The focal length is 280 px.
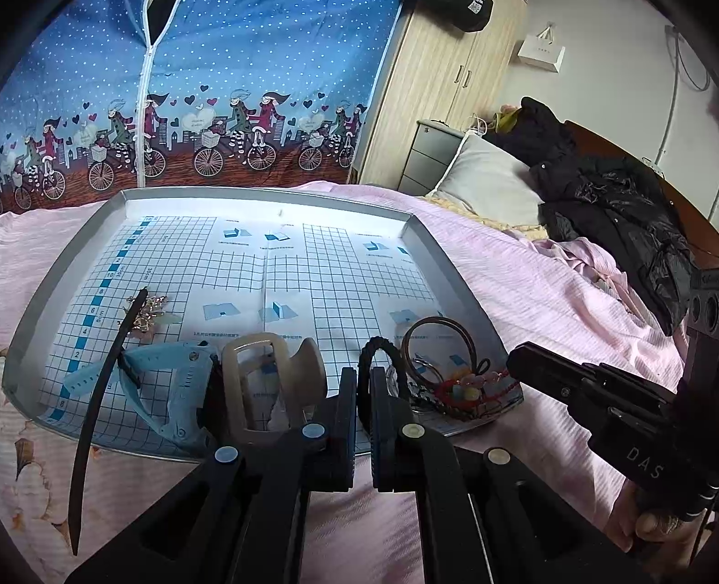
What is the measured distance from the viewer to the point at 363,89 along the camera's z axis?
813 millimetres

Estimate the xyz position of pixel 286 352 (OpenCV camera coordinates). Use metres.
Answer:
(-0.038, 0.032, 0.141)

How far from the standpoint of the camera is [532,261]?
343mm

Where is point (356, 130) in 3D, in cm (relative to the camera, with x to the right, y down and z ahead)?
(-1.0, -61.3, 93.9)

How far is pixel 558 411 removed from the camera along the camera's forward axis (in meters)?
0.189

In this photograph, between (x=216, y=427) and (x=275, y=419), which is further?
(x=275, y=419)

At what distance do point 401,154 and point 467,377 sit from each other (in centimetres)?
115.0

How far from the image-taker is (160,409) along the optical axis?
0.117 meters

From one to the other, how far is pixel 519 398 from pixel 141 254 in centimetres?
32.0

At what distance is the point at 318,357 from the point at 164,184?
34.18 inches

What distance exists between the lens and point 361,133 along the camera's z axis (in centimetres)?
97.7

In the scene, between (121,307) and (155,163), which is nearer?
(121,307)

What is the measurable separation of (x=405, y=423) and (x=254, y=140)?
0.888 m

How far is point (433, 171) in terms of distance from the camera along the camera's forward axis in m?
1.036

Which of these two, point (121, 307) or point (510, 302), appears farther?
point (510, 302)

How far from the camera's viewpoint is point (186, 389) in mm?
98

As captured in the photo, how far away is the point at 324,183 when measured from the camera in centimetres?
50.1

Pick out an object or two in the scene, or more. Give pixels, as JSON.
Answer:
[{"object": "black hair tie", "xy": [385, 357]}, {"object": "tray", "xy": [61, 270]}]
